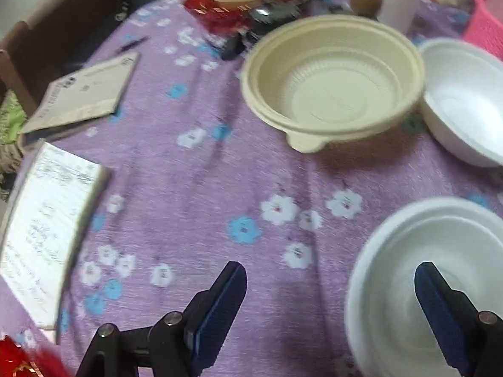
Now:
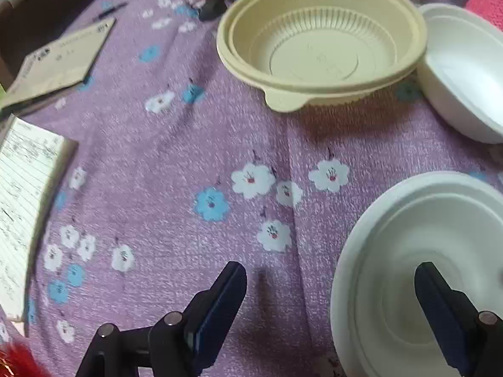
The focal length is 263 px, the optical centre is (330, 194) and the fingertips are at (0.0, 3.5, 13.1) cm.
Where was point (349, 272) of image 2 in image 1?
[361, 285]
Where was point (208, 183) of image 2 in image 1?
[241, 211]
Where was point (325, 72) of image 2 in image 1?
[338, 112]
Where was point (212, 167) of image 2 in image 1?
[243, 198]
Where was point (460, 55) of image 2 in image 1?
[460, 84]
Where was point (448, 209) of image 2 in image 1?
[449, 230]
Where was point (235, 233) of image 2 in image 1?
[265, 254]
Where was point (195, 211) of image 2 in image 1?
[229, 235]
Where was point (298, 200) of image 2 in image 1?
[318, 226]
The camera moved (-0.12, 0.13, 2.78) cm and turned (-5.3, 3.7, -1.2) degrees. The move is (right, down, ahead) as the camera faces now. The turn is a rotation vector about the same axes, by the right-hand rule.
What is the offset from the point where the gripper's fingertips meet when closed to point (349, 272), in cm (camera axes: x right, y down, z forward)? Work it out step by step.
In image 1: (361, 285)
Lens distortion: too large to triangulate
Estimated depth ≈ 10.7 cm
Right of the camera = (x - centre x) × depth / focal length = (349 - 330) × 10.7 / 263 = 0.8 cm
Down from the camera = (y - centre y) × depth / focal length = (272 - 194) × 10.7 / 263 = 3.2 cm
Offset = (right, down, depth) - fingertips = (0.8, 3.2, 10.7) - (0.0, 3.5, 13.1) = (0.8, -0.3, -2.4) cm
Is that point where the fingertips would close? yes
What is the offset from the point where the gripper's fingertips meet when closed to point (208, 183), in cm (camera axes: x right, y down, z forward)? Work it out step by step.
In image 1: (241, 211)
Lens distortion: too large to triangulate
Estimated depth ≈ 15.1 cm
Right of the camera ≈ -7.6 cm
Down from the camera ≈ -0.7 cm
Offset = (right, down, depth) - fingertips = (-7.6, -0.7, 15.1) - (0.0, 3.5, 13.1) = (-7.6, -4.2, 2.0) cm
Is that point where the fingertips would close? no
